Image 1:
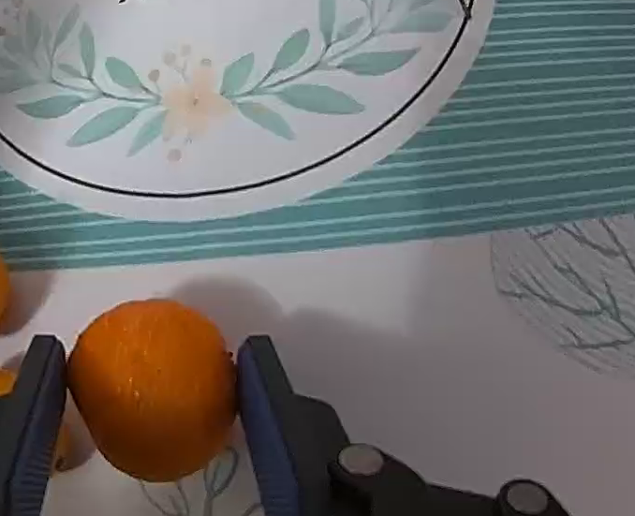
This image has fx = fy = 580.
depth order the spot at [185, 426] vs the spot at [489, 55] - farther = the spot at [489, 55]
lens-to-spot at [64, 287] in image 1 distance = 5.8 in
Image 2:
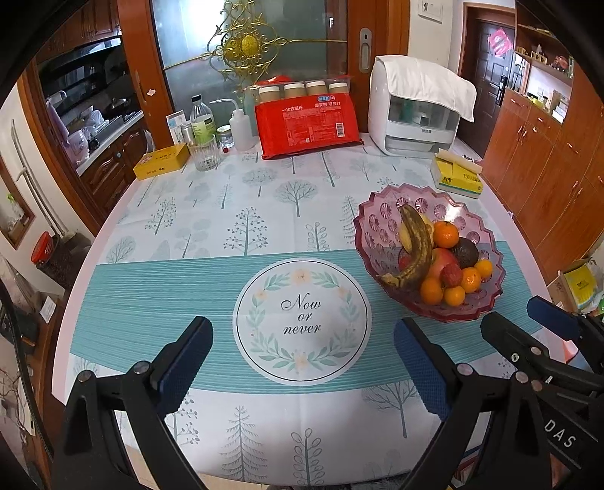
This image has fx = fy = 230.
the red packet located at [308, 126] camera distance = 21.3 in
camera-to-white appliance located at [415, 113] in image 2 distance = 18.6 in
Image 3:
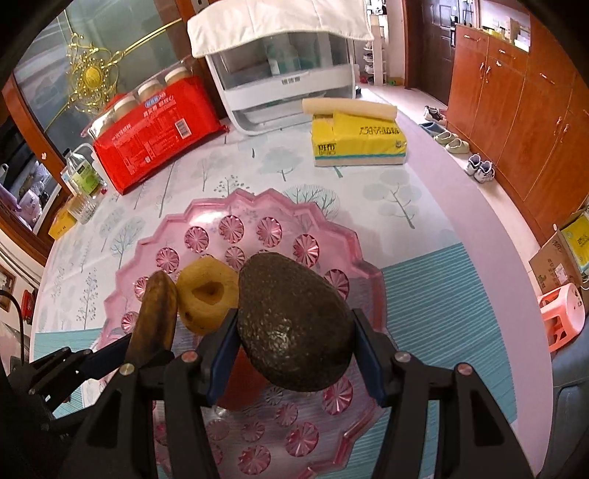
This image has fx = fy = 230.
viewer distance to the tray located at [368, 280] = 5.9 in
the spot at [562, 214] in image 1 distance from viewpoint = 5.7 in
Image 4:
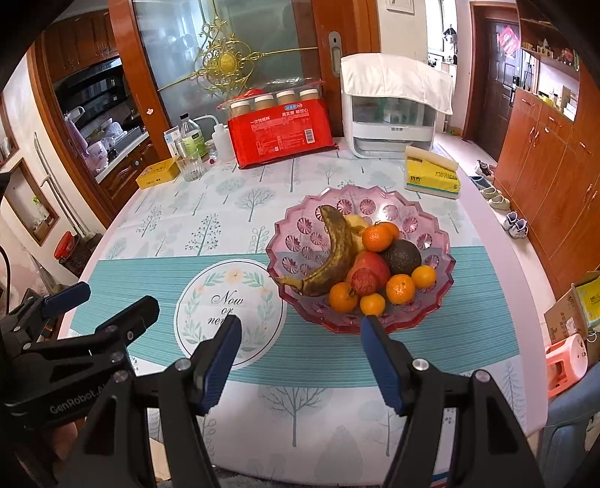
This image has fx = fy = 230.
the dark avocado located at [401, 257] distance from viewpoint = 11.7 in
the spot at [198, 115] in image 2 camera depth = 22.2 in
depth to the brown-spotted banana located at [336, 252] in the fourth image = 11.9 in
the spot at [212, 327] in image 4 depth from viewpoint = 13.2 in
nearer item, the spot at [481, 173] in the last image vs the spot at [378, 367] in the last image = the spot at [378, 367] in the last image
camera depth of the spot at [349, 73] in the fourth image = 15.2 in
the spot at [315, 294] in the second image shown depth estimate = 13.7 in
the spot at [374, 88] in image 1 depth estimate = 6.0 in
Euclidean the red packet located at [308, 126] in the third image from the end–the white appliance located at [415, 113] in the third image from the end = 11.6 in
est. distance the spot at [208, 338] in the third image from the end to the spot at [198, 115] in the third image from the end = 27.8 in
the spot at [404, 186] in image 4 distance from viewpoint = 19.3 in
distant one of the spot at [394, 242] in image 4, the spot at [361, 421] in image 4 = the spot at [394, 242] in image 4
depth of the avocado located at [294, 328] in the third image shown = 3.3 in
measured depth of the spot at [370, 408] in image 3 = 4.1 in
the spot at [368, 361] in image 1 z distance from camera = 5.6 in
